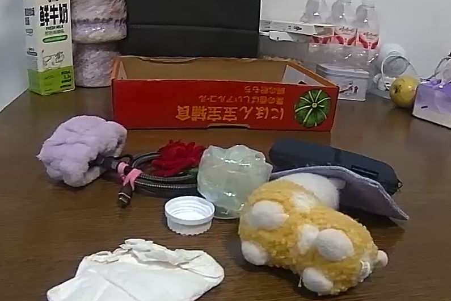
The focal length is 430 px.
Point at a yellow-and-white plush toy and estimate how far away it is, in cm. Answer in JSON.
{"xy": [309, 242], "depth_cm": 27.5}
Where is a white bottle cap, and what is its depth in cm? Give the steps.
Pixel: (190, 214)
Opposite edges: (164, 215), (214, 215)
Span in the image = 214 - 164 = 50 px
Real span: about 4.1 cm
Depth = focal length * real span / span in the image = 430 * 4.1 / 50 = 35.3 cm
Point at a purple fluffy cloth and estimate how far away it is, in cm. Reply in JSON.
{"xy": [82, 147], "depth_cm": 39.9}
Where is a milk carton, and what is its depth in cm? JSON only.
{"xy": [48, 34], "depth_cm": 72.3}
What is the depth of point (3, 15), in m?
0.841
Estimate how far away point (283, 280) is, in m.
0.303
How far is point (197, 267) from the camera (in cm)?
29.7
